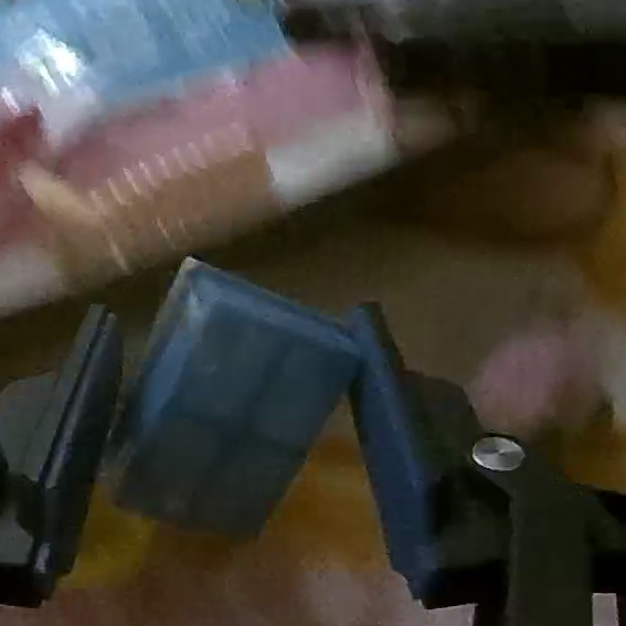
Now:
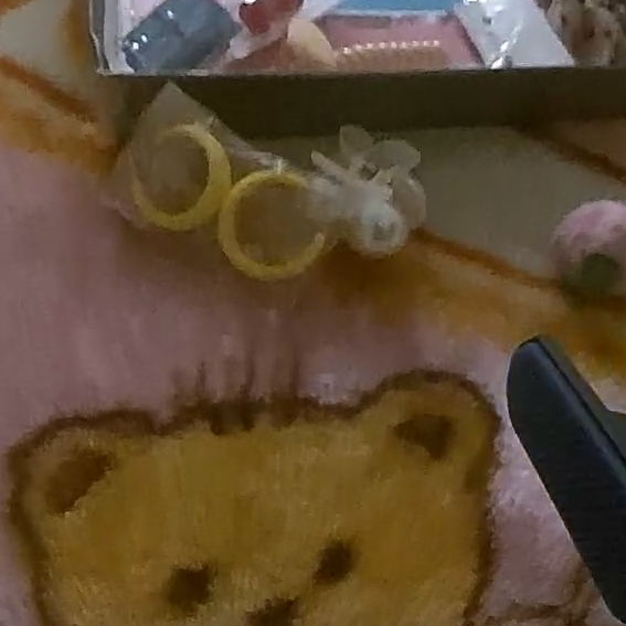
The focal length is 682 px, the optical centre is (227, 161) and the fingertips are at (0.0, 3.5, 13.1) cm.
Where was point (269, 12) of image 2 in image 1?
[1, 161]
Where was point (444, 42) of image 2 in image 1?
[253, 124]
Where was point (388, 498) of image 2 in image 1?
out of view
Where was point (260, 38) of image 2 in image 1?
out of view
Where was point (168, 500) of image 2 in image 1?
out of view
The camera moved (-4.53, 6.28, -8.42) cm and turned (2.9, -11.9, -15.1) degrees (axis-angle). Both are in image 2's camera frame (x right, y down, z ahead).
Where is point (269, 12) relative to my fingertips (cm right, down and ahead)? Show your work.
Same point in image 1: (1, 161)
Lens distortion: small
With the camera's turn undone = (1, 161) rotated by (-2.9, 11.9, 15.1) degrees = (152, 156)
Parallax in y = 156 - 12 = 144 px
Pixels from centre = 156 - 161 = -5 px
Depth = (focal length * move down - pixels from centre * move ahead) / parallax = (682 * 6.28 - (-5) * (-8.42)) / 144 = (4282.96 - 42.1) / 144 = 4240.86 / 144 = 29.5 cm
Right of the camera = (x - centre x) * depth / focal length = (269 - 227) * 29.5 / 682 = 1.8 cm
Down from the camera = (y - centre y) * depth / focal length = (12 - 161) * 29.5 / 682 = -6.4 cm
Offset = (right, down, depth) - fingertips = (1.8, -6.4, 29.5) - (0.0, 3.5, 13.1) = (1.8, -9.9, 16.4) cm
Between the fingers? no
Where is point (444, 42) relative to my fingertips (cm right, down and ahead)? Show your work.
Same point in image 1: (253, 124)
Lens distortion: small
With the camera's turn undone = (253, 124) rotated by (-2.9, 11.9, 15.1) degrees = (401, 185)
Parallax in y = 185 - 42 = 143 px
Pixels from centre = 185 - 161 = 24 px
Depth = (focal length * move down - pixels from centre * move ahead) / parallax = (682 * 6.28 - 24 * (-8.42)) / 143 = (4282.96 - (-202.08)) / 143 = 4485.04 / 143 = 31.4 cm
Right of the camera ~ 10.4 cm
Down from the camera ~ -5.7 cm
Offset = (right, down, depth) - fingertips = (10.4, -5.7, 31.4) - (0.0, 3.5, 13.1) = (10.4, -9.2, 18.3) cm
Between the fingers? no
